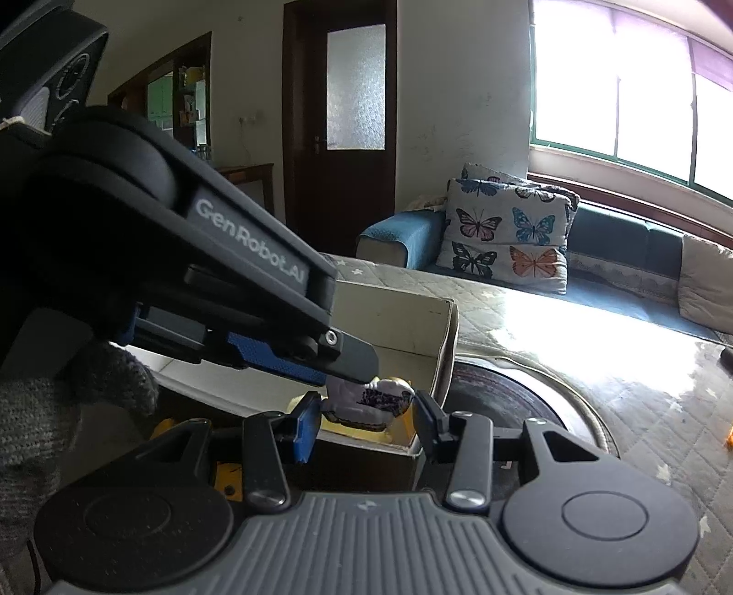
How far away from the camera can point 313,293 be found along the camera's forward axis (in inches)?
3.59

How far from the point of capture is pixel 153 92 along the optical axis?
2889 mm

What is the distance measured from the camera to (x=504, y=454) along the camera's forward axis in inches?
3.37

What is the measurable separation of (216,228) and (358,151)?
2.389 meters

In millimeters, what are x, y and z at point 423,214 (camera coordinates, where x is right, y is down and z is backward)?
(274, -482, -1543)

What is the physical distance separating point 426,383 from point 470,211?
1369 mm

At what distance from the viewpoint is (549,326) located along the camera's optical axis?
419 millimetres

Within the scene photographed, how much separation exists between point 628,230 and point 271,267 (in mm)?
1913

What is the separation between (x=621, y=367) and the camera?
33.0cm

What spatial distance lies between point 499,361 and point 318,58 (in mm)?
2612

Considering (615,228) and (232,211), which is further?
(615,228)

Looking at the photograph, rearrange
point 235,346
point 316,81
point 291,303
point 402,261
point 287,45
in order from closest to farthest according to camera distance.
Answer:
point 291,303 < point 235,346 < point 402,261 < point 287,45 < point 316,81

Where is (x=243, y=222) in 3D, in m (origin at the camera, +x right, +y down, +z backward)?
(-0.027, -0.021, -0.069)

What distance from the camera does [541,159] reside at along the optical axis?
1.966m

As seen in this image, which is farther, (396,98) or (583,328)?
(396,98)

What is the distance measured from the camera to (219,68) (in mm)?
2062

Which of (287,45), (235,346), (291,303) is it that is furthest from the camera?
(287,45)

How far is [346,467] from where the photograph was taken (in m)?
0.181

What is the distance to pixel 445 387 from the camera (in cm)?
21.2

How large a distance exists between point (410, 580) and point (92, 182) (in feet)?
0.266

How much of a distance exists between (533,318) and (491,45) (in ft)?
6.134

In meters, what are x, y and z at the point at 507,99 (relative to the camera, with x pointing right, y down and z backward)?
(0.790, -1.208, -1.493)

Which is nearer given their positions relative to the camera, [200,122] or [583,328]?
[583,328]
